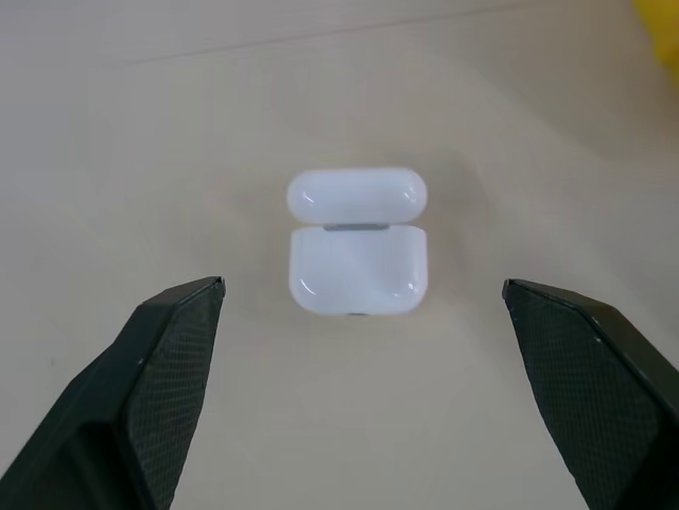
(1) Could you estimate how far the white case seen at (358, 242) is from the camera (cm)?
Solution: approx. 17.4 centimeters
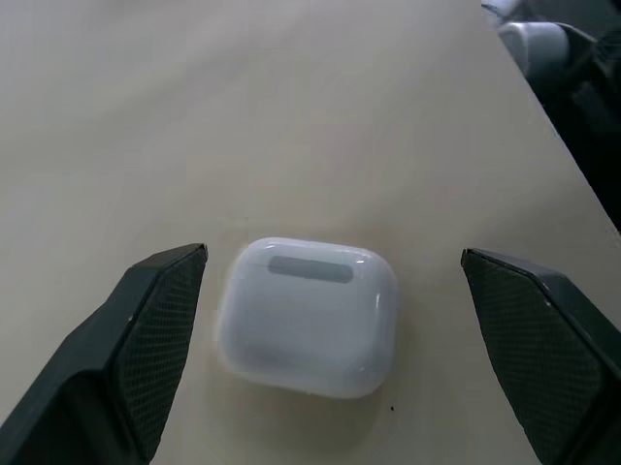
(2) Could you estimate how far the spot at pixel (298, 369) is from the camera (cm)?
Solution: approx. 10.8 centimeters
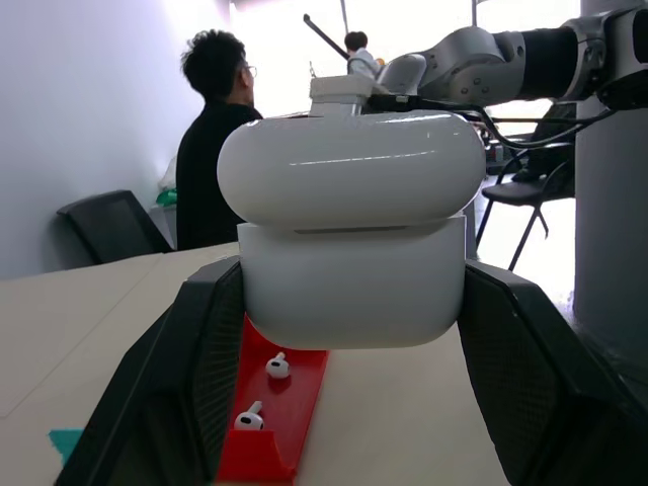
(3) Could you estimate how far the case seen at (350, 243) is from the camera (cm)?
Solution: approx. 8.5 centimeters
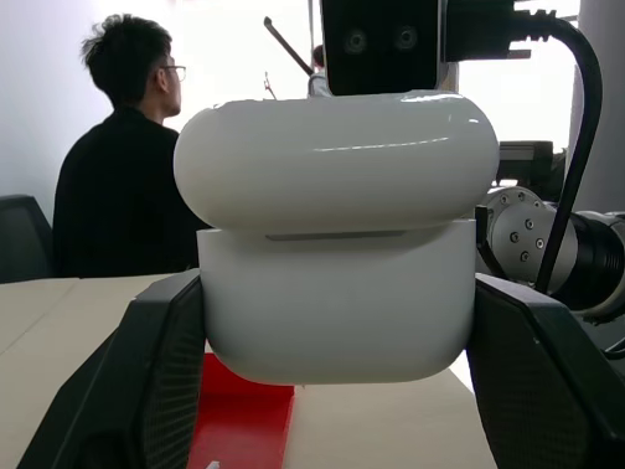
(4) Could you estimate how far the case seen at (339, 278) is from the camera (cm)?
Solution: approx. 8.4 centimeters
